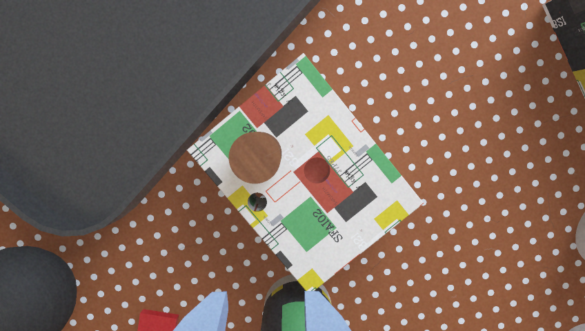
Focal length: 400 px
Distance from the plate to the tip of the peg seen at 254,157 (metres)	0.04 metres
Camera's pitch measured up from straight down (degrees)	5°
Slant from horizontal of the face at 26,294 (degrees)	50°
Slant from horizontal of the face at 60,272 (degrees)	89°
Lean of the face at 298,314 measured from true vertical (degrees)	0°
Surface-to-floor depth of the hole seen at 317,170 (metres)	0.01 metres
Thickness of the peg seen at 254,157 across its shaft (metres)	0.03 metres
